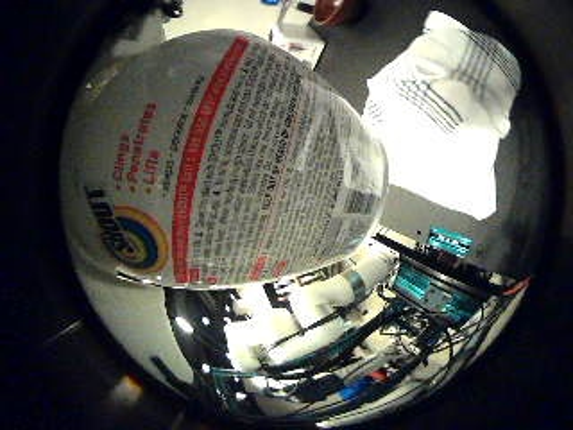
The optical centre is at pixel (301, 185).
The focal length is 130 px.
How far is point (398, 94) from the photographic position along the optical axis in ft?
0.510

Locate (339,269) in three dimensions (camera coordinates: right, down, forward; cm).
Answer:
(58.5, 146.1, 198.9)

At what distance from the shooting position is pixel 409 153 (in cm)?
18.7

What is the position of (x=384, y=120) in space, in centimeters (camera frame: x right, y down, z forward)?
(15.1, -11.7, 21.8)

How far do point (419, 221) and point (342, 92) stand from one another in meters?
0.413

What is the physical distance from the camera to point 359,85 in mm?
302

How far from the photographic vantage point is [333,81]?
0.391 meters

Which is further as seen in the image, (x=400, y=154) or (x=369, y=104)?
(x=369, y=104)

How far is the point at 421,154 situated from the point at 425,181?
5.0 cm

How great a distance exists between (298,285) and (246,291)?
5.566m

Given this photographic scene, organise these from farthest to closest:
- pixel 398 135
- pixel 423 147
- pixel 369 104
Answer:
pixel 369 104
pixel 398 135
pixel 423 147

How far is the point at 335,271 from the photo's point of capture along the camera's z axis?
210.4 centimetres

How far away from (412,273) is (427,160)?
35.7cm

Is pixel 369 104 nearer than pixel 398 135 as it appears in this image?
No

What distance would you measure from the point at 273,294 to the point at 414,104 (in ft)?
7.842

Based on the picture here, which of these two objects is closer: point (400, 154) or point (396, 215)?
point (400, 154)

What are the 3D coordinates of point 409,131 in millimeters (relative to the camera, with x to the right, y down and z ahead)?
(164, -80, 169)

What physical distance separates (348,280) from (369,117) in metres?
0.424

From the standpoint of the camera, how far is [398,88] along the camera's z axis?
0.495 ft

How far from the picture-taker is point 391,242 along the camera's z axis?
375 millimetres

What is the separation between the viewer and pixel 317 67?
448 mm

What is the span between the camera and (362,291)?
0.300 m

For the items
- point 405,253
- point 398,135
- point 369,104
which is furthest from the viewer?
point 405,253
